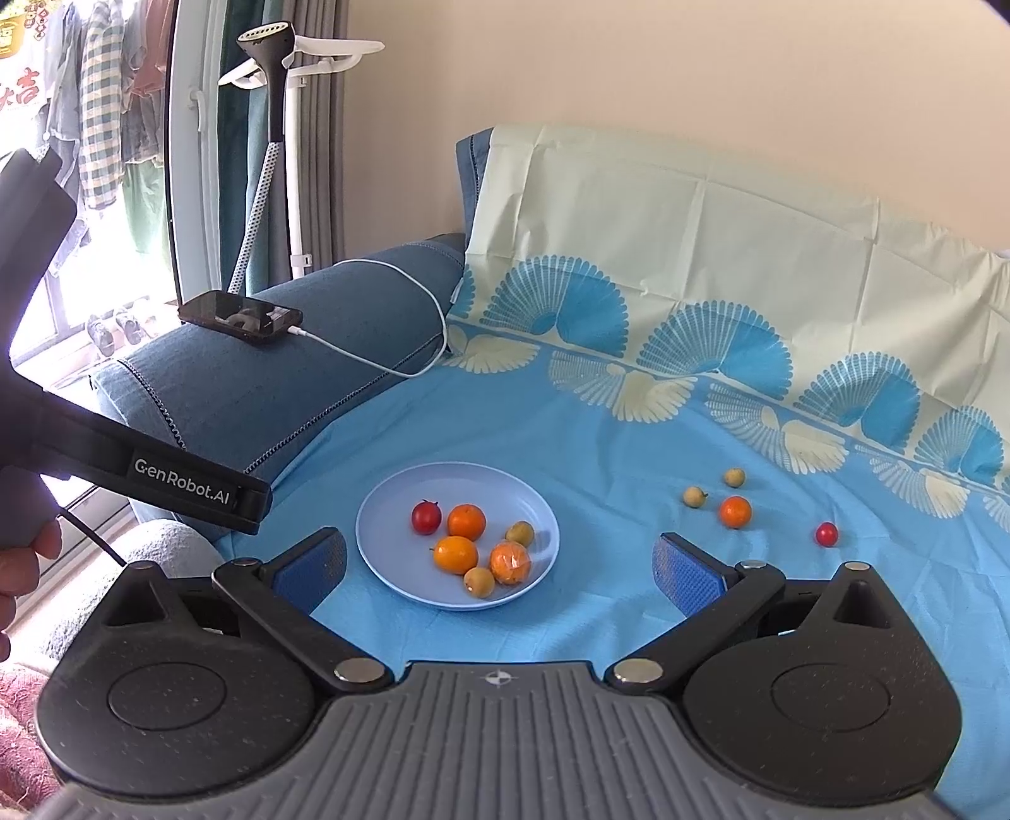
Operator: 26 cm wide hole, the pale blue plate at (394, 550) pass or not
Answer yes or no.
Robot: yes
Operator: How far does the camera sit from the charging phone at (250, 320)?
Robot: 47.5 cm
Operator: What is the distance between the camera and the orange at (454, 553)?
Robot: 40.9 cm
